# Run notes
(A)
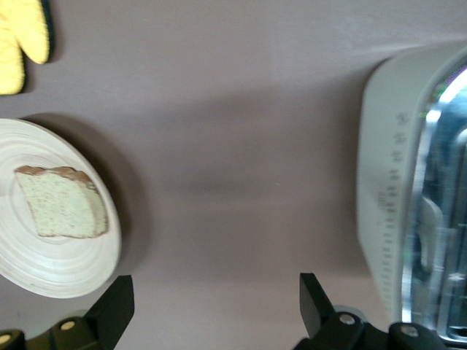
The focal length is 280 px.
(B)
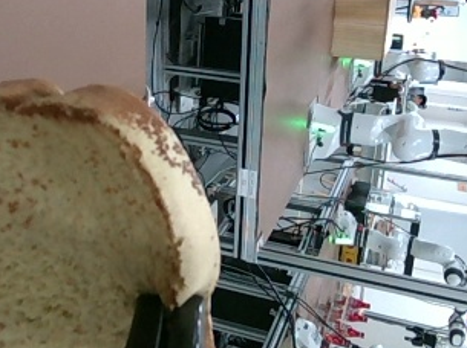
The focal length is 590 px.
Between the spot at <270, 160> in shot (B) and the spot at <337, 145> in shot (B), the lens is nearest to the spot at <270, 160> in shot (B).
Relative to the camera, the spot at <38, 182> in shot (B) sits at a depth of 15.8 cm.
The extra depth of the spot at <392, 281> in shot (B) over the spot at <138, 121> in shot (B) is 141.3 cm.
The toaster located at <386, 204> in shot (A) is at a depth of 21.0 cm.
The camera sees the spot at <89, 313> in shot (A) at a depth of 11.5 cm.
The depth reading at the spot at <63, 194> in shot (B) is 15.7 cm.
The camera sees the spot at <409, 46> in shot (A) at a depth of 29.0 cm.
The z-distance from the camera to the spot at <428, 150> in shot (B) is 196.7 cm.
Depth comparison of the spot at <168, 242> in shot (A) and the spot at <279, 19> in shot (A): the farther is the spot at <168, 242> in shot (A).
